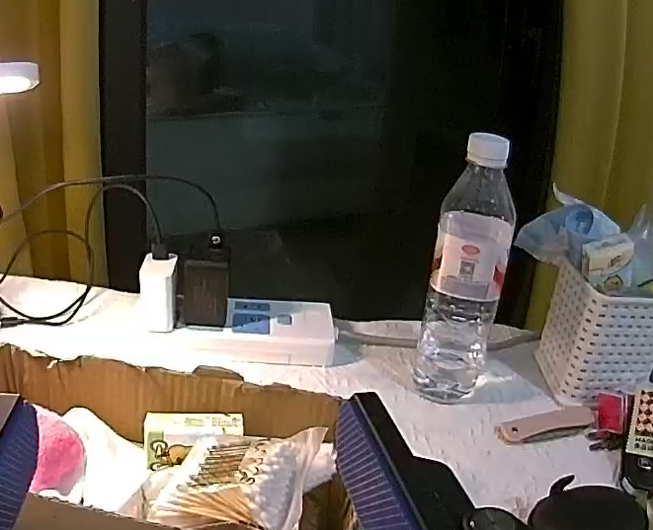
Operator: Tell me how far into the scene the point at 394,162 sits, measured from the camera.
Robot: Approximately 1078 mm.
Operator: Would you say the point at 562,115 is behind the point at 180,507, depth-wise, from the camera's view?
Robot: Yep
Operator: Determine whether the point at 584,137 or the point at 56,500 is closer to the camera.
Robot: The point at 56,500, by the look of it.
